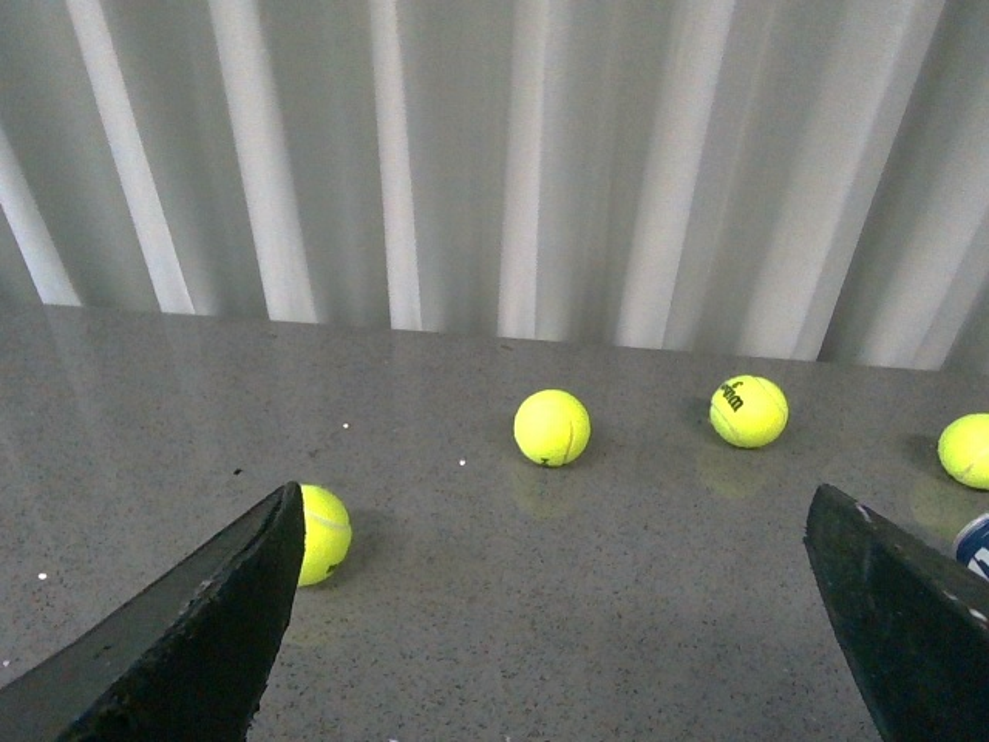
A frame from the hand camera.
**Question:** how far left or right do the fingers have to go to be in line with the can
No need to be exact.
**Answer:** Something like 28 centimeters to the right.

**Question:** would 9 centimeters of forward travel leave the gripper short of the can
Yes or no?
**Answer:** Yes

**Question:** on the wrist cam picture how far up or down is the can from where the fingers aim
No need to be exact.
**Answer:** Offset is 20 centimeters down.

